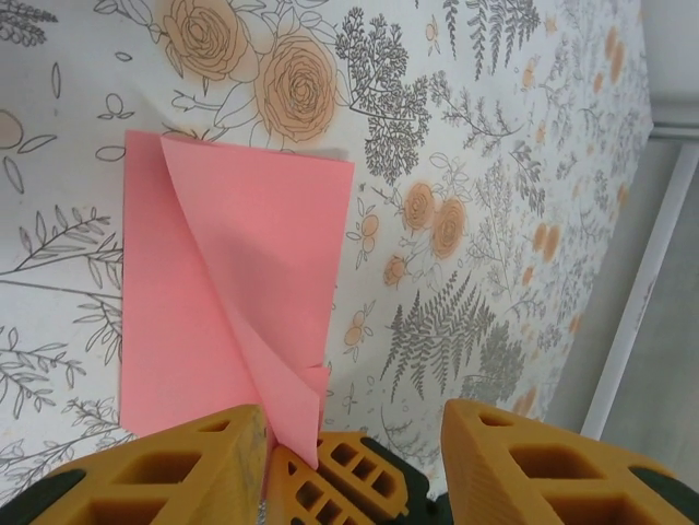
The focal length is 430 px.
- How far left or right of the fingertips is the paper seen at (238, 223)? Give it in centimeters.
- left 4.3 cm
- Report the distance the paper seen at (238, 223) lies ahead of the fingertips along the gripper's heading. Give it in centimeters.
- 8.4 cm
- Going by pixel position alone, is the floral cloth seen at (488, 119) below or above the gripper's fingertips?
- above
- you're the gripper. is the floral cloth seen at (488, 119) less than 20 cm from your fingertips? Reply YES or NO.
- NO
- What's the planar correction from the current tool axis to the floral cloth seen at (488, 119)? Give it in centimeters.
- right 9.0 cm, then up 3.6 cm
